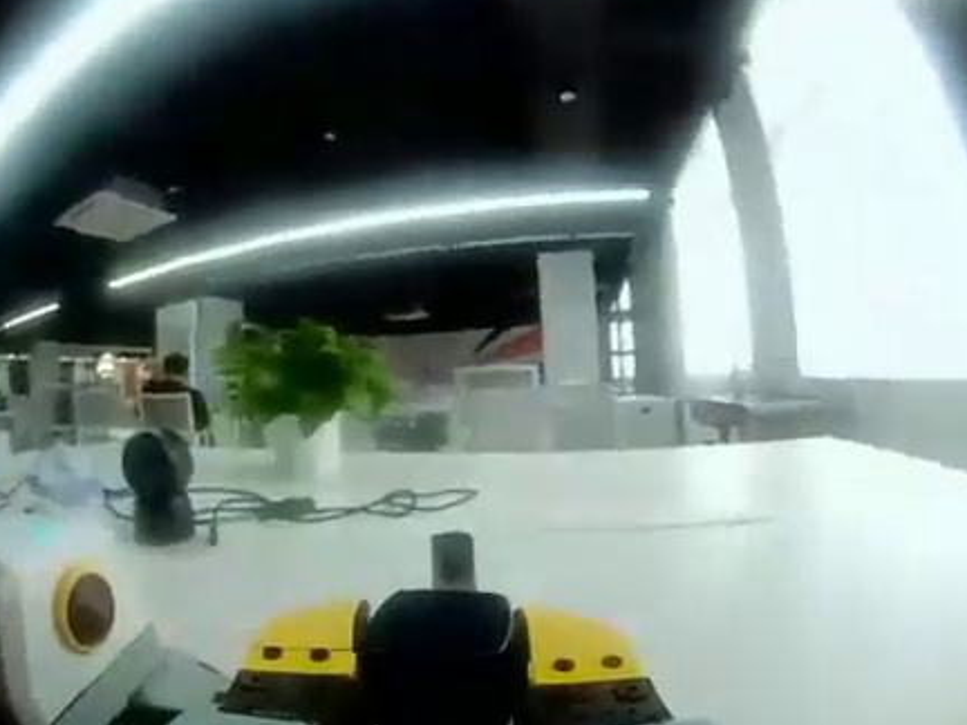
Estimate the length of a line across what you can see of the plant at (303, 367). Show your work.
Physical size ≈ 22.1 cm
Endpoints: (300, 321), (308, 434)
Apparent size = √((308 − 300)² + (434 − 321)²) = 113 px
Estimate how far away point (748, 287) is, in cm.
241.0
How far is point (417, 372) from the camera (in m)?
4.996
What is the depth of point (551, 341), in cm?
513.7
